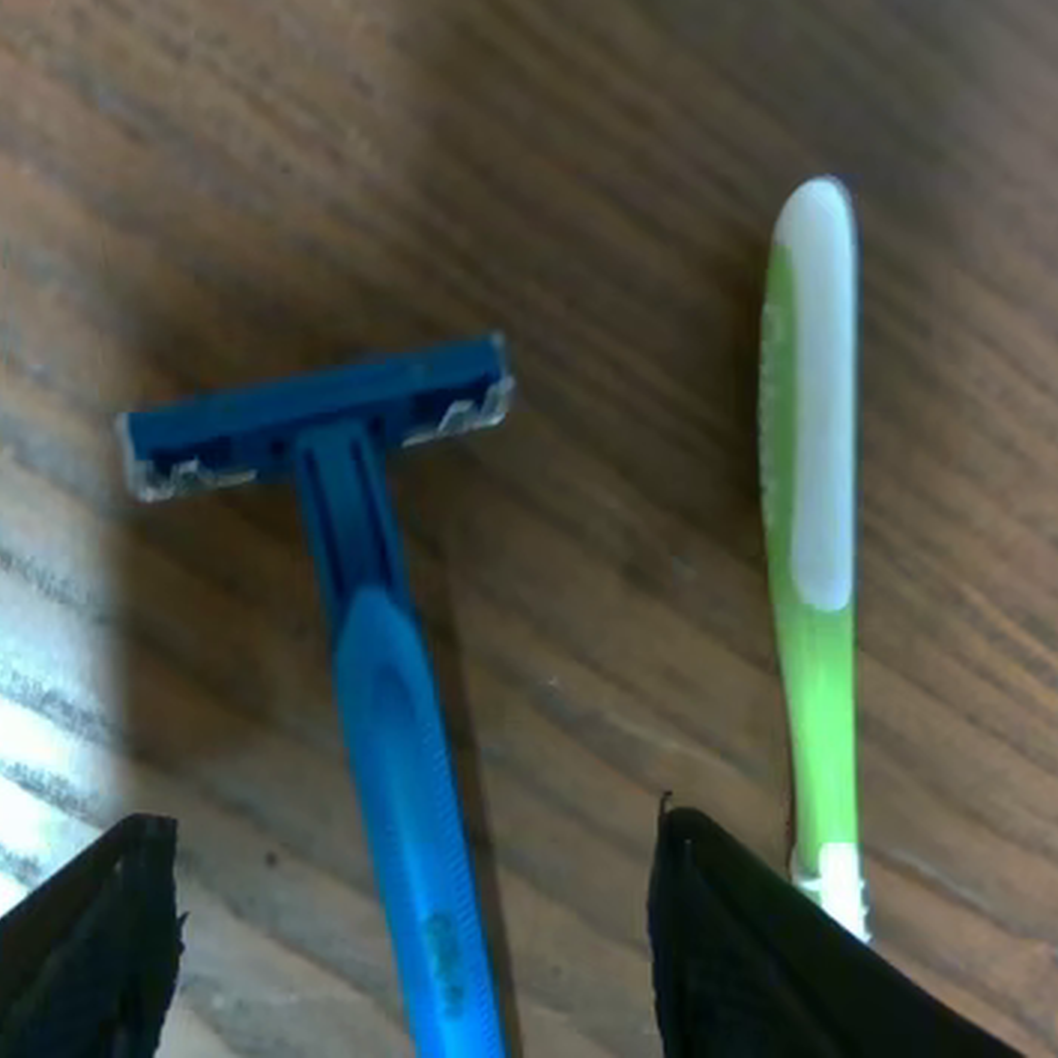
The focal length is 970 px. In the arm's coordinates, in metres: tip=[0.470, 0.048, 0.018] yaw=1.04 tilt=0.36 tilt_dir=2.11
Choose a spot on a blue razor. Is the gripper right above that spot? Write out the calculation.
Blue razor: at (393, 656)
Going straight down, the gripper lands at: (367, 816)
Error right in the image ≈ 0.003 m
Error up in the image ≈ 0.019 m
Image right, in the arm's axes = (cos(yaw), sin(yaw)) = (cos(1.04), sin(1.04)) = (0.506, 0.862)
Image up, in the arm's axes = (-sin(yaw), cos(yaw)) = (-0.862, 0.506)
Move = error right × image right + error up × image up = 0.003 × (0.506, 0.862) + 0.019 × (-0.862, 0.506) = (-0.015, 0.012) m
Goal = tip + move = (0.470, 0.048) + (-0.015, 0.012) = (0.455, 0.060) m
Length of the move = √((-0.015)² + 0.012²) = 0.019 m
Lined up (within 0.02 m)? 0.019 < 0.02, so yes
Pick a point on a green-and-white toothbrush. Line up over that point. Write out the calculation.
Green-and-white toothbrush: at (811, 494)
Going straight down, the gripper lands at: (367, 816)
Error right in the image ≈ 0.054 m
Error up in the image ≈ 0.035 m
Image right, in the arm's axes = (cos(yaw), sin(yaw)) = (cos(1.04), sin(1.04)) = (0.506, 0.862)
Image up, in the arm's axes = (-sin(yaw), cos(yaw)) = (-0.862, 0.506)
Move = error right × image right + error up × image up = 0.054 × (0.506, 0.862) + 0.035 × (-0.862, 0.506) = (-0.003, 0.064) m
Goal = tip + move = (0.470, 0.048) + (-0.003, 0.064) = (0.467, 0.112) m
Length of the move = √((-0.003)² + 0.064²) = 0.064 m
Lined up already (within 0.02 m)? 0.064 ≥ 0.02, so no
